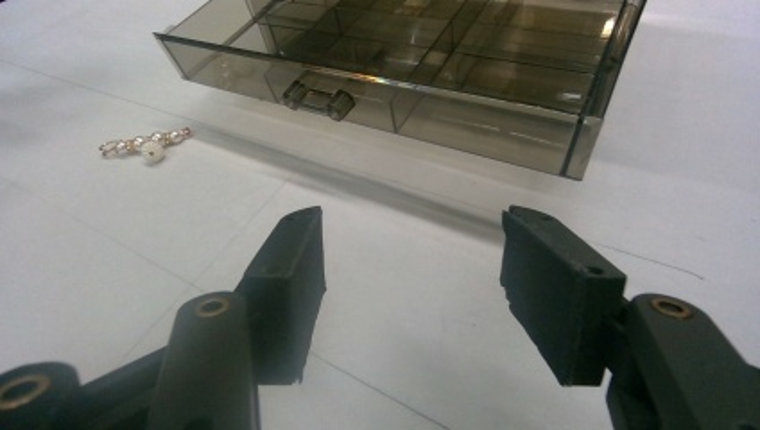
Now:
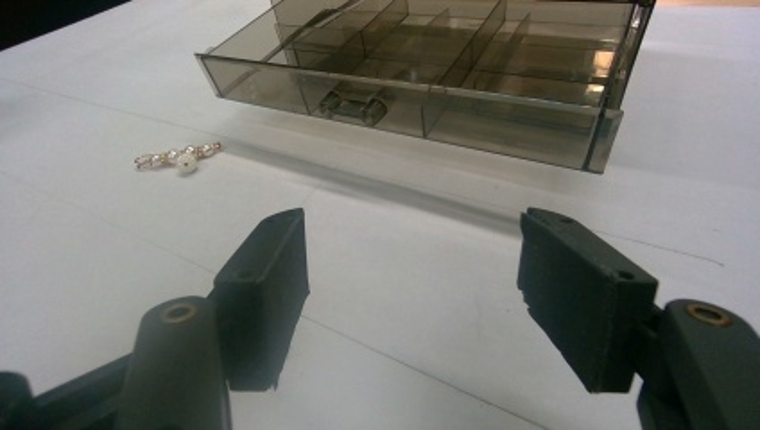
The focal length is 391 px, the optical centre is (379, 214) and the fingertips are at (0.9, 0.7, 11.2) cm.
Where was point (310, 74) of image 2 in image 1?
[275, 61]
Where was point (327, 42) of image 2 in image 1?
[301, 16]
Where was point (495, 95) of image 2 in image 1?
[470, 96]
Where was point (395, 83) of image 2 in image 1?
[362, 77]
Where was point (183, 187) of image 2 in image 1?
[150, 178]
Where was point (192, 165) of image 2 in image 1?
[158, 154]
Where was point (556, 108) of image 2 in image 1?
[532, 113]
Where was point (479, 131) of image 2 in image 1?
[452, 130]
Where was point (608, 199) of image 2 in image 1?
[590, 200]
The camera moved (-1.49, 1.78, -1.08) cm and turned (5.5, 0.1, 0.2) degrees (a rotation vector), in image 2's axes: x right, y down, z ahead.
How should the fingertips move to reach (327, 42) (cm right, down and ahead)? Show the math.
In image 1: (301, 16)
Lens distortion: small
Without the rotation = (301, 16) rotated by (-5.5, -0.1, -0.2) degrees = (303, 61)
Parallax in x = 303 - 327 = -24 px
Pixels from centre = 303 - 379 = -76 px
Depth = (focal length * move right - pixels from centre * move ahead) / parallax = (391 * (-1.49) - (-76) * (-1.08)) / (-24) = (-582.59 - 82.08) / (-24) = -664.67 / (-24) = 27.7 cm
Right of the camera = (x - centre x) * depth / focal length = (327 - 379) * 27.7 / 391 = -3.7 cm
Down from the camera = (y - centre y) * depth / focal length = (42 - 214) * 27.7 / 391 = -12.2 cm
From the fingertips = (right, down, depth) - fingertips = (-3.7, -12.2, 27.7) - (0.9, 0.7, 11.2) = (-4.6, -12.9, 16.5) cm
Between the fingers? no
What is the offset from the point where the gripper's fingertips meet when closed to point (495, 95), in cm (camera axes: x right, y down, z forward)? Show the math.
In image 1: (470, 96)
Lens distortion: small
Without the rotation = (470, 96) rotated by (-5.5, -0.1, -0.2) degrees = (467, 136)
Parallax in y = 136 - 95 = 41 px
Pixels from centre = 136 - 214 = -78 px
Depth = (focal length * move down - pixels from centre * move ahead) / parallax = (391 * 1.78 - (-78) * (-1.08)) / 41 = (695.98 - 84.24) / 41 = 611.74 / 41 = 14.9 cm
Right of the camera = (x - centre x) * depth / focal length = (495 - 379) * 14.9 / 391 = 4.4 cm
Down from the camera = (y - centre y) * depth / focal length = (95 - 214) * 14.9 / 391 = -4.5 cm
From the fingertips = (right, down, depth) - fingertips = (4.4, -4.5, 14.9) - (0.9, 0.7, 11.2) = (3.5, -5.2, 3.7) cm
Between the fingers? no
